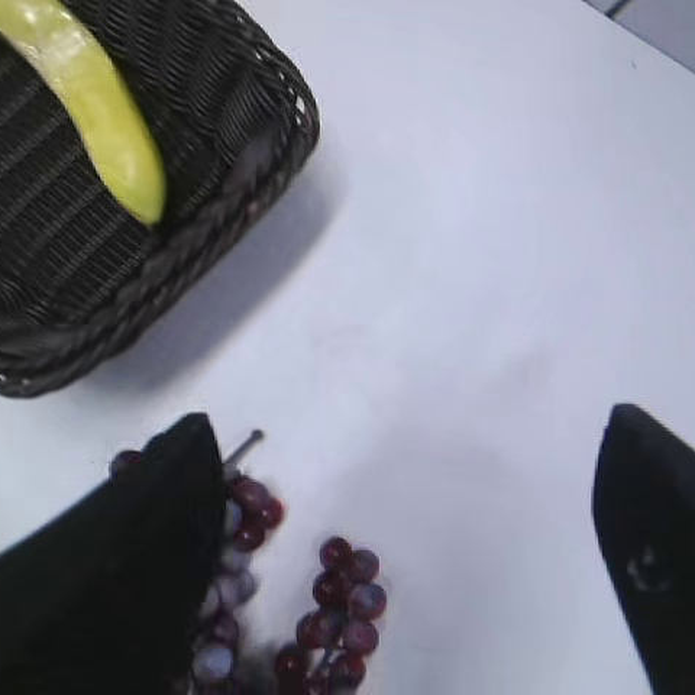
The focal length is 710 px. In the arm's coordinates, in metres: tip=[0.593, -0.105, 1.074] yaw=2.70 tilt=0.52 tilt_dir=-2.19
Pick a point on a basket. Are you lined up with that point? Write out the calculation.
Basket: pixel (62, 278)
Going straight down, the gripper lands at: (352, 410)
Offset right in the picture ~ -0.153 m
Offset up in the picture ~ 0.071 m
Picture right, in the arm's axes = (cos(yaw), sin(yaw)) = (cos(2.70), sin(2.70)) = (-0.904, 0.427)
Picture up, in the arm's axes = (-sin(yaw), cos(yaw)) = (-0.427, -0.904)
Move = offset right * picture right + offset up * picture up = -0.153 * (-0.904, 0.427) + 0.071 * (-0.427, -0.904) = (0.108, -0.130) m
Goal = tip + move = (0.593, -0.105) + (0.108, -0.130) = (0.701, -0.235) m
Length of the move = sqrt(0.108**2 + (-0.130)**2) = 0.169 m
Lined up (within 0.02 m)? 0.169 >= 0.02, so no
